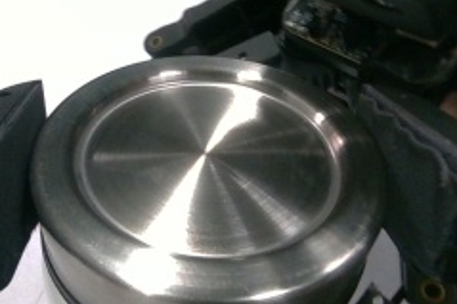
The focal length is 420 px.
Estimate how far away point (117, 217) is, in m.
0.079
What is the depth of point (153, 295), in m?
0.069
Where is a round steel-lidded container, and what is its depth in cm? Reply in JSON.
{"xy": [205, 176], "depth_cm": 8.6}
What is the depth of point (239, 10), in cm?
13.3
